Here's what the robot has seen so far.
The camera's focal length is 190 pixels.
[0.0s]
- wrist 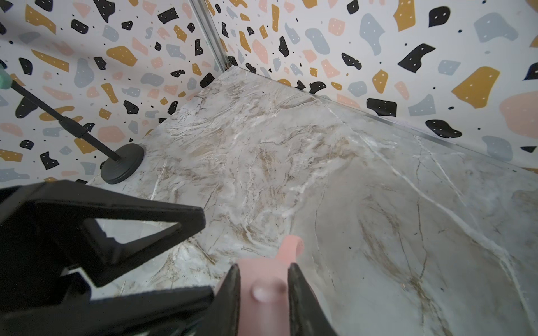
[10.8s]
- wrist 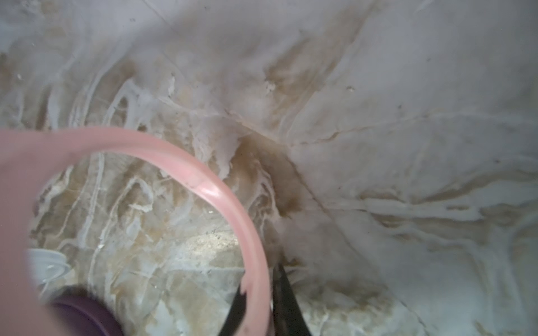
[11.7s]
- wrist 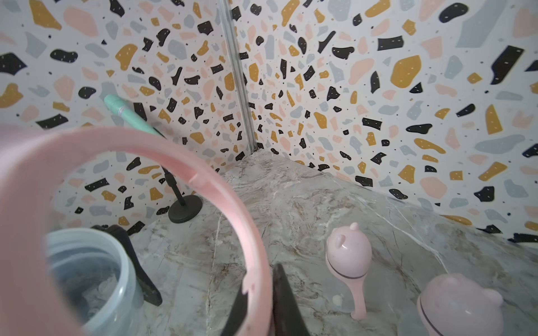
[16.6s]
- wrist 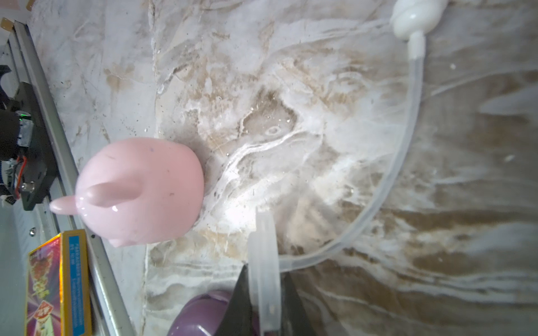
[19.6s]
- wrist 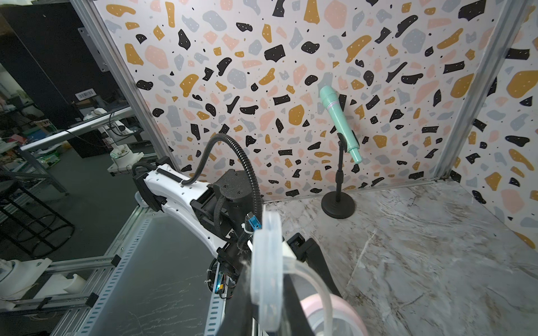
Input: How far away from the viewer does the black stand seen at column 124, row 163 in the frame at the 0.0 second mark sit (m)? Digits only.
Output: 0.477
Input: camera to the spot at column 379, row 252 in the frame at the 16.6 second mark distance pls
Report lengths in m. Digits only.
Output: 0.085
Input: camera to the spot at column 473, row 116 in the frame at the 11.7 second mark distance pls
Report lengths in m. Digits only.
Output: 0.392
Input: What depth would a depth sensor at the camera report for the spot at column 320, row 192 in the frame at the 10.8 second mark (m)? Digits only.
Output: 0.095
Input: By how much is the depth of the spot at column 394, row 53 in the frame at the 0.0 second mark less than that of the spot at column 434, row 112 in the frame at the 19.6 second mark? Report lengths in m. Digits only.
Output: 0.325
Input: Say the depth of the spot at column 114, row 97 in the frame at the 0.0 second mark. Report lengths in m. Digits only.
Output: 0.521
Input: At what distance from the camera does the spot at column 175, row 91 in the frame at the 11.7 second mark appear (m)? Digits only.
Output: 0.654
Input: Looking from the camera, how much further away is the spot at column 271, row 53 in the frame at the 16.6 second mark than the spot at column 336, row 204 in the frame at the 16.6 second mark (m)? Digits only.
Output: 0.025
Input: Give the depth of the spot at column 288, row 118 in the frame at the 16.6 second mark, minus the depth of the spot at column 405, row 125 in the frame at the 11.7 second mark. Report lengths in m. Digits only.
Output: -0.373
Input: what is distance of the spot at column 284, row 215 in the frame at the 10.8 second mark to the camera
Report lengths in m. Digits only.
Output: 0.099
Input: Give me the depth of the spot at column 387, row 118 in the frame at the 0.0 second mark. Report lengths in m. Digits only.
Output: 0.372
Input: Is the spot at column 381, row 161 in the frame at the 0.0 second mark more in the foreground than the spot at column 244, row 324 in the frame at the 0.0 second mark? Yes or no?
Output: No.
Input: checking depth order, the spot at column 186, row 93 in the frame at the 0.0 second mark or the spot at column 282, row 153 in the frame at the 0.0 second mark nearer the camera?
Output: spot at column 282, row 153 in the frame at the 0.0 second mark
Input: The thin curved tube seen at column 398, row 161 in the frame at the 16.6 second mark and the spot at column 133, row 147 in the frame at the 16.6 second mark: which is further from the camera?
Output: spot at column 133, row 147 in the frame at the 16.6 second mark
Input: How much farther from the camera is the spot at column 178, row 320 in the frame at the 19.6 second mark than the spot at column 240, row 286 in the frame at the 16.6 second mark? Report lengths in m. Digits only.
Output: 0.421
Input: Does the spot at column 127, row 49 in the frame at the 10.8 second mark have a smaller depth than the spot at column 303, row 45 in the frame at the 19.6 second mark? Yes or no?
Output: Yes.
